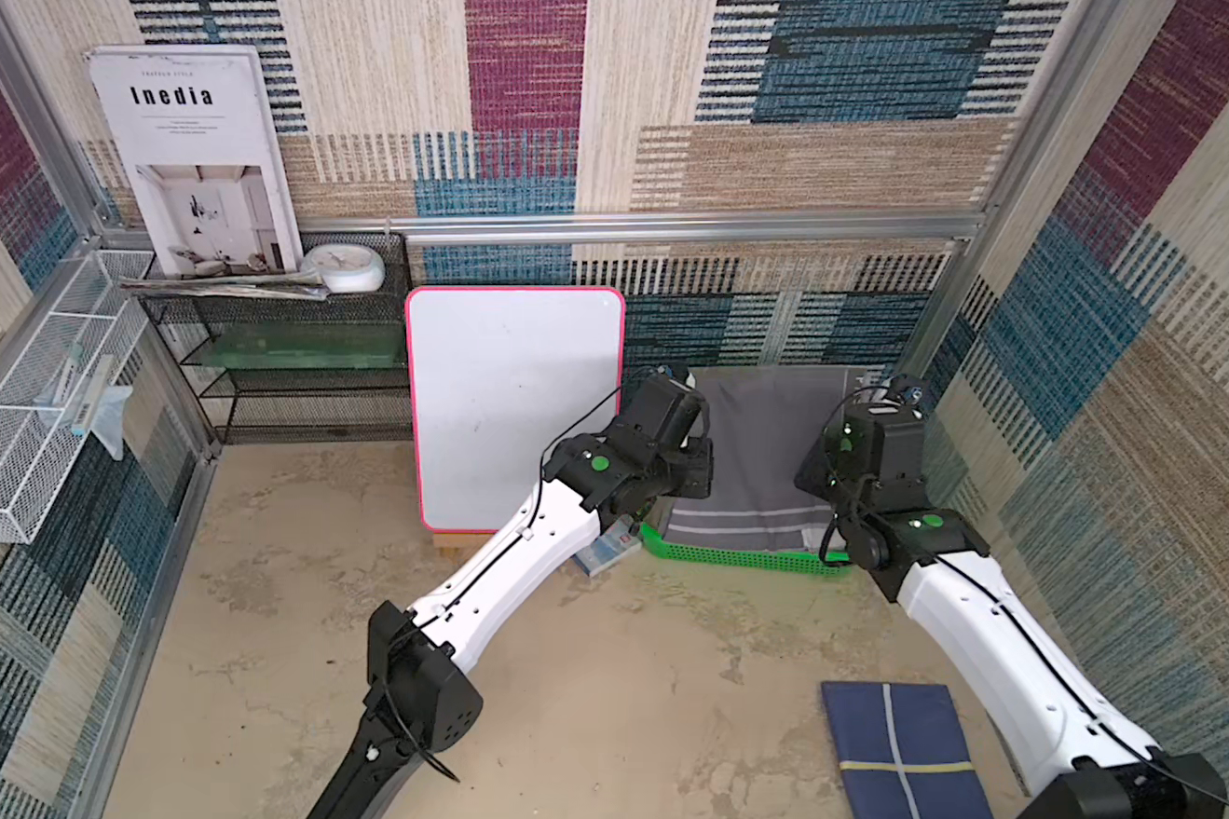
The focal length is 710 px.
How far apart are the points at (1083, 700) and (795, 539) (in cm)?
43.0
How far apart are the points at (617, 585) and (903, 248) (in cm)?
63.4
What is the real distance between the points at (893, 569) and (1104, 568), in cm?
43.2
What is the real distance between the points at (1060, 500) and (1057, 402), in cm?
12.1
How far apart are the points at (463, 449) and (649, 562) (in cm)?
37.2
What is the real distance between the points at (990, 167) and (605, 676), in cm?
83.6
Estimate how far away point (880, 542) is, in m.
0.582
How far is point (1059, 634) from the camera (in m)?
0.873
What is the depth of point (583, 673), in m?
0.947
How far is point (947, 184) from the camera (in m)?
0.940
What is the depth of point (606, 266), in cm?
103.2
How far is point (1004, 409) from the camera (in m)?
0.960
